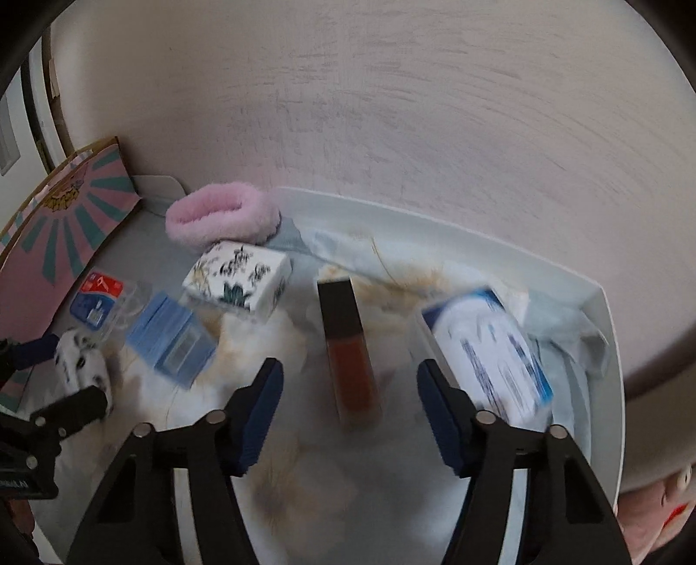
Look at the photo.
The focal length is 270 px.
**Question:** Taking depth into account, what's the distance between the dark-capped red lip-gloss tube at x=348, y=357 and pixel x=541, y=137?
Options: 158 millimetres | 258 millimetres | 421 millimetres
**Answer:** 158 millimetres

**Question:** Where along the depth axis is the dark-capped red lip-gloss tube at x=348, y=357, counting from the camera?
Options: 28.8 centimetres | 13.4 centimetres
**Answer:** 13.4 centimetres

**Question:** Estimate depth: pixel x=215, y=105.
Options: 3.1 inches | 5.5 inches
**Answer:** 5.5 inches

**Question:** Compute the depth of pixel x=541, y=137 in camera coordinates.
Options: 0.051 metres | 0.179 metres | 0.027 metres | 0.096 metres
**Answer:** 0.096 metres

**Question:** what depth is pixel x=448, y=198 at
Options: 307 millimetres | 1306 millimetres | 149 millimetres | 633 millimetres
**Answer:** 149 millimetres

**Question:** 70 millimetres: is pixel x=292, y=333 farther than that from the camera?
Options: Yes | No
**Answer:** Yes

